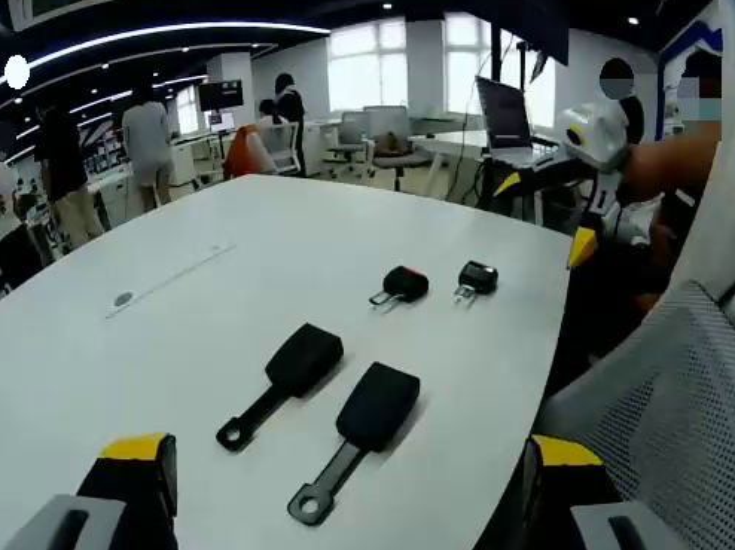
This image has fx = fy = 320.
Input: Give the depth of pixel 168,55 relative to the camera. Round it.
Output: 3.9 m.
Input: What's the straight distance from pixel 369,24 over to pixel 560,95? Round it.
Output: 3.2 m.
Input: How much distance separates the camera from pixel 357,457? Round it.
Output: 0.2 m.
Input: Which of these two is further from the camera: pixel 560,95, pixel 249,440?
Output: Pixel 560,95.
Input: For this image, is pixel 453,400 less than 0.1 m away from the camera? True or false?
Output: False.
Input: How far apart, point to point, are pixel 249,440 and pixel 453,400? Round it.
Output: 0.2 m.
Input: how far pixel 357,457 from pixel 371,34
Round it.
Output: 5.8 m.
